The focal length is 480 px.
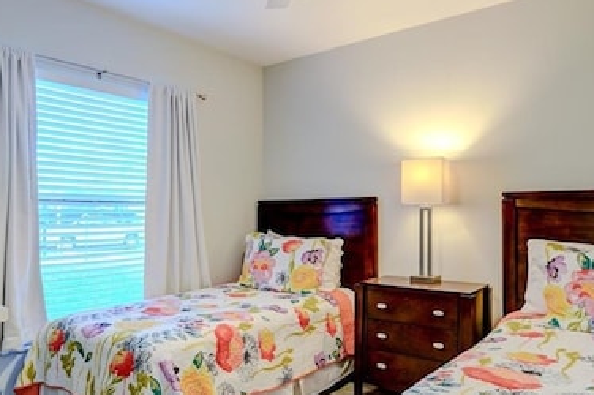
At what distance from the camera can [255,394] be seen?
8.12 ft

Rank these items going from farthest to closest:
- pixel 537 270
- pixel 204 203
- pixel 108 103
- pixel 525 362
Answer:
pixel 204 203, pixel 108 103, pixel 537 270, pixel 525 362

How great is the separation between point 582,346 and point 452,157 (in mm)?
1588

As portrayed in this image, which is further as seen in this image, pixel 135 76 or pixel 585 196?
pixel 135 76

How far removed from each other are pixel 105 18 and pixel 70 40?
31cm

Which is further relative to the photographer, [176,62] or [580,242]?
[176,62]

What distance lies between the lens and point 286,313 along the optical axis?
9.27 ft

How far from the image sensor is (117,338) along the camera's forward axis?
221 centimetres

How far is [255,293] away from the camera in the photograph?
329 centimetres

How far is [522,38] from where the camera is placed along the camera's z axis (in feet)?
9.92

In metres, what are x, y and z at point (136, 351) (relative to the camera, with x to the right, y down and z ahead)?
(-0.72, 0.69, 2.11)

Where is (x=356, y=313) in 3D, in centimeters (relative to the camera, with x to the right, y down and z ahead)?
(39, 77, 317)

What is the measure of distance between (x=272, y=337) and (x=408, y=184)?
133 cm

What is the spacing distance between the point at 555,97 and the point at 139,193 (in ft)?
8.94

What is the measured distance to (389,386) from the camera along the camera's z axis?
3014mm

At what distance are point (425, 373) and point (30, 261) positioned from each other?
238cm

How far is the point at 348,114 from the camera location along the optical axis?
12.4 feet

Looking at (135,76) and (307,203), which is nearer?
(135,76)

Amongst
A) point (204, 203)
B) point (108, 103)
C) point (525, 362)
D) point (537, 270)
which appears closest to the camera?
point (525, 362)

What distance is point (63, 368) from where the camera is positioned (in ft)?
7.79

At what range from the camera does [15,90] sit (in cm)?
258

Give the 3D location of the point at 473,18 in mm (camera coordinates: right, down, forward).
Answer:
(1143, -1167, 3204)

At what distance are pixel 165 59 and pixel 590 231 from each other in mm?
2952
